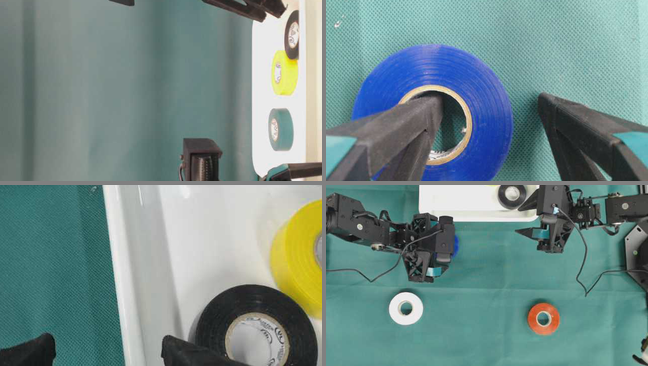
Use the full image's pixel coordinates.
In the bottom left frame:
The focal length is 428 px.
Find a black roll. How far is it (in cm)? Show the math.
Pixel: (252, 332)
Edges: (205, 308), (317, 345)
Span in the image = √((317 - 205)² + (345 - 308)²) = 118 px
Real span ≈ 6.6 cm
Depth = focal length × real span / span in the image = 428 × 6.6 / 118 = 23.9 cm
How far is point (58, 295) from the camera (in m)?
0.259
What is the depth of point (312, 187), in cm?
28.9
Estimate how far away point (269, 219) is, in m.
0.281
